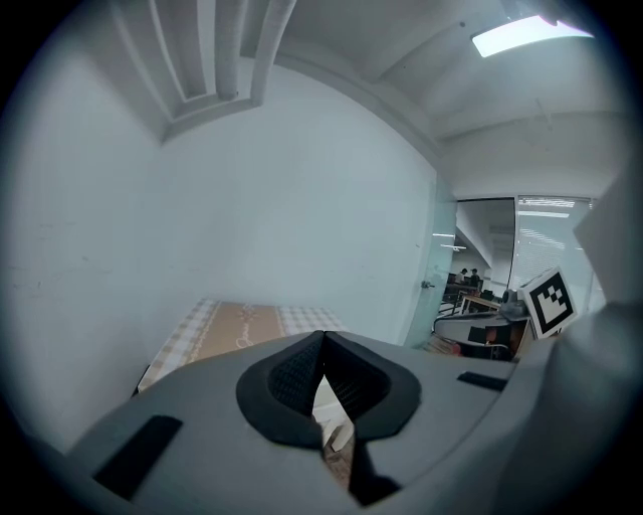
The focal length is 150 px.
<question>Can you tell me whether the point at <438, 176> or the point at <340, 322> is closer to the camera?</question>
<answer>point at <340, 322></answer>
<question>how much further is the point at <328, 193> than the point at <245, 151> from the cam
Give it in centimetres. Round it. Just the number.</question>
<answer>25</answer>
<question>whats closer to the camera the point at <372, 215> or the point at <300, 300></question>
<answer>point at <300, 300></answer>
